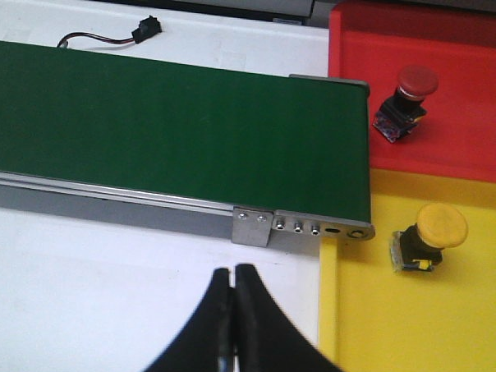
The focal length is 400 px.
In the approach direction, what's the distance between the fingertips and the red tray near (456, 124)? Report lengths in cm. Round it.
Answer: 35 centimetres.
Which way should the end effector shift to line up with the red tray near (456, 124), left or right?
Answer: Right!
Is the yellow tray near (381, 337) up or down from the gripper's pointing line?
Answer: Go down.
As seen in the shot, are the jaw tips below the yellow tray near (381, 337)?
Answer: No.
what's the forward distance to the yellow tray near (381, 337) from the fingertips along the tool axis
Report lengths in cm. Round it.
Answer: That'd be 17 centimetres.
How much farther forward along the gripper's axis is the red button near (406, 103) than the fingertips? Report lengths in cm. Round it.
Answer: It's 30 centimetres.
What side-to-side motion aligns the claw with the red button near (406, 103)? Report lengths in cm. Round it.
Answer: Close to 17 centimetres to the right.
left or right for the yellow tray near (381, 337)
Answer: I'd say right.
